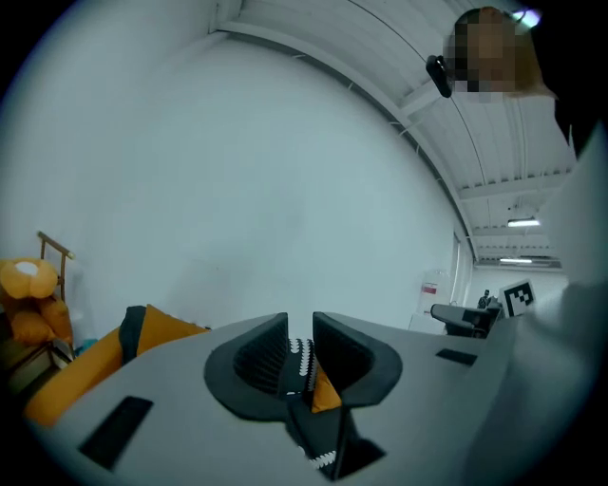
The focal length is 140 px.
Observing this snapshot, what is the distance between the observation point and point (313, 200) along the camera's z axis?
71.6cm

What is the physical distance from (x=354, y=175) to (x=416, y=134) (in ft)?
3.76

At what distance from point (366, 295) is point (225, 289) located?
0.81 metres

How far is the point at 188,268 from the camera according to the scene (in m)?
0.49

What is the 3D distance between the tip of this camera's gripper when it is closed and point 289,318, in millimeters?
625

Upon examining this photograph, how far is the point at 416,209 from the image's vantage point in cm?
117.0

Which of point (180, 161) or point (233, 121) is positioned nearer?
point (180, 161)

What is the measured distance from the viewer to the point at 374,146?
95.5cm

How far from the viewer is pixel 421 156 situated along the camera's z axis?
132.4cm

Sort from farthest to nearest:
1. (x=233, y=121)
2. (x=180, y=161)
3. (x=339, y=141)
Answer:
1. (x=339, y=141)
2. (x=233, y=121)
3. (x=180, y=161)

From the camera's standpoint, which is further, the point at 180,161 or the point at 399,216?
the point at 399,216

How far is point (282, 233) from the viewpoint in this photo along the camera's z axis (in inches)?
25.59

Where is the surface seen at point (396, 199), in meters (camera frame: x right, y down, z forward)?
(0.786, -0.367, 1.025)

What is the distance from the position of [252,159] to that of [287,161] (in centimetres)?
17.5

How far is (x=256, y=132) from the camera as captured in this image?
1.974 ft

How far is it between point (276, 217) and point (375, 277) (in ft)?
2.45

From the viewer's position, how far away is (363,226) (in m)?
0.85

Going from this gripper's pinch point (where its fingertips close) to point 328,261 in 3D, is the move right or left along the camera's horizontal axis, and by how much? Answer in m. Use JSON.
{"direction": "right", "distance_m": 0.134}

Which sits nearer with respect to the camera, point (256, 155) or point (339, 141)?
point (256, 155)

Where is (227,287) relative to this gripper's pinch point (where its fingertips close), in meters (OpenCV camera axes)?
(-0.316, 0.127, 0.438)

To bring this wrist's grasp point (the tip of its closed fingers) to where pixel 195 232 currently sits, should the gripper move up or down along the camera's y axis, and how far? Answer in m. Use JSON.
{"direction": "up", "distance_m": 0.103}

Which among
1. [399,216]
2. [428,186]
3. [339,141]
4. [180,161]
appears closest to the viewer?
[180,161]

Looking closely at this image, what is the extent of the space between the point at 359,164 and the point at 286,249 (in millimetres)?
768

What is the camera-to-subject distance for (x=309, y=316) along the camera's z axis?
0.69 m

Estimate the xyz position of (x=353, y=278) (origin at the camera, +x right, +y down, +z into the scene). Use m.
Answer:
(0.313, 0.206, 0.811)

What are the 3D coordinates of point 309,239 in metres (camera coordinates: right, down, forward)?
(0.039, -0.022, 0.702)

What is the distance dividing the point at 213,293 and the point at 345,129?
1.27 meters
